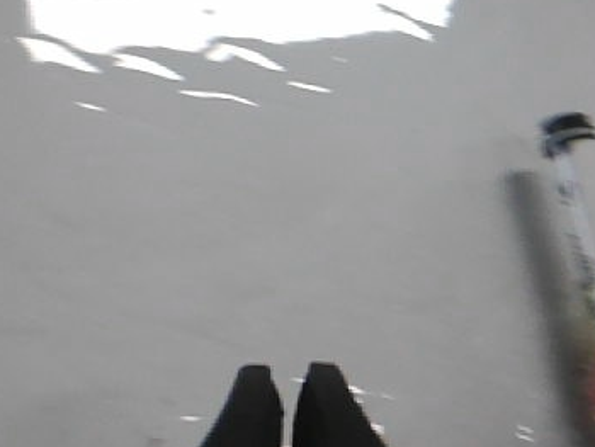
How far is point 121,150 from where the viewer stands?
0.714 ft

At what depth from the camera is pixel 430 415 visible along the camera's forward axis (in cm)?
22.0

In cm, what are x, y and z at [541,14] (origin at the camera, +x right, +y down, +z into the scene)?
(7.7, -6.6, 26.5)

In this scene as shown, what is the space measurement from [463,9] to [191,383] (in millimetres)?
140

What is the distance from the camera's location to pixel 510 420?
8.85 inches

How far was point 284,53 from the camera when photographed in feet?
0.780

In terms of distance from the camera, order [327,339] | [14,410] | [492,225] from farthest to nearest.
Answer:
1. [492,225]
2. [327,339]
3. [14,410]

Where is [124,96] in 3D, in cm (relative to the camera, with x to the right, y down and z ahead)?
(-4.6, -3.4, 22.2)

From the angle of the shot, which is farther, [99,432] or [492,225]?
[492,225]

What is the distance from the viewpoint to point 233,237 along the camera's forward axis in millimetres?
220

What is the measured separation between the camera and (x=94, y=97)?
0.219 metres

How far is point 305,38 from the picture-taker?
24.1 cm

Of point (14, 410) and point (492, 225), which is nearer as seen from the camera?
point (14, 410)

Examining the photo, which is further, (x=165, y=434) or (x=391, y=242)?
(x=391, y=242)

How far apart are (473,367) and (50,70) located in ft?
0.449

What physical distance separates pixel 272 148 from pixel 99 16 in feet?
0.195

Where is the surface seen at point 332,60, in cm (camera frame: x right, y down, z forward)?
(1.0, -4.7, 24.1)

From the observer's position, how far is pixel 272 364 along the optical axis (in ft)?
0.701

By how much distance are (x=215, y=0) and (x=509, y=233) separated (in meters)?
0.107

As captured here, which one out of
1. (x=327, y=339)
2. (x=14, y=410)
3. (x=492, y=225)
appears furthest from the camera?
(x=492, y=225)

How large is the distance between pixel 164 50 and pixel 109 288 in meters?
0.067

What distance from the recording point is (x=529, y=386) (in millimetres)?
229

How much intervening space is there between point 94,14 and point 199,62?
0.031 m
